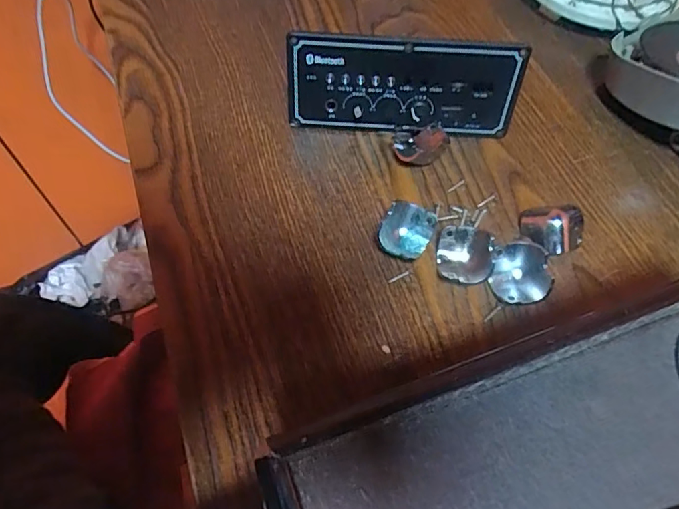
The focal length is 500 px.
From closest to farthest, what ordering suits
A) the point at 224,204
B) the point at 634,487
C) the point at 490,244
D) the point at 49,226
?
the point at 634,487 < the point at 490,244 < the point at 224,204 < the point at 49,226

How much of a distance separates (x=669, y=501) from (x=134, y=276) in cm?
76.5

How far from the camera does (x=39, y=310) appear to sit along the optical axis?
0.518 meters

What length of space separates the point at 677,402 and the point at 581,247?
145mm

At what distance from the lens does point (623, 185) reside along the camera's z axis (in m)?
0.327

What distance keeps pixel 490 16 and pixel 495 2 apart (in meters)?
0.015

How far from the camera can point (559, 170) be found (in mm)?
331

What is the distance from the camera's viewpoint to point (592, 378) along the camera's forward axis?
174 mm

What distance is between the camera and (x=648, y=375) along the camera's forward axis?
0.175 m

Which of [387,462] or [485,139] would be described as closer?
[387,462]

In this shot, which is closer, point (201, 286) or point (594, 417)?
point (594, 417)

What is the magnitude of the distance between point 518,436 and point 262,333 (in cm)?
15.3

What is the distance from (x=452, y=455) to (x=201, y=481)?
0.438ft

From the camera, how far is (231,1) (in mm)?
455

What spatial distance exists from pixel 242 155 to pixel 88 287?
642mm

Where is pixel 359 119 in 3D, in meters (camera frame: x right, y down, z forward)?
(0.013, -0.090, 0.330)

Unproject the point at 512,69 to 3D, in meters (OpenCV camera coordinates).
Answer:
(0.105, -0.113, 0.302)

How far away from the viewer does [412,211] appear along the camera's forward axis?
0.293m

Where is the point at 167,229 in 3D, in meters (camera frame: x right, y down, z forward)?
(-0.106, -0.015, 0.304)

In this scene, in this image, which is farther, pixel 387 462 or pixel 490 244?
pixel 490 244

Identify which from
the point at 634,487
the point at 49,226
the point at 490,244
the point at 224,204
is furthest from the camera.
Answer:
the point at 49,226

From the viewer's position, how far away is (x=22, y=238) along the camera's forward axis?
101.7 centimetres

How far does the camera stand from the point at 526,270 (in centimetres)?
28.4
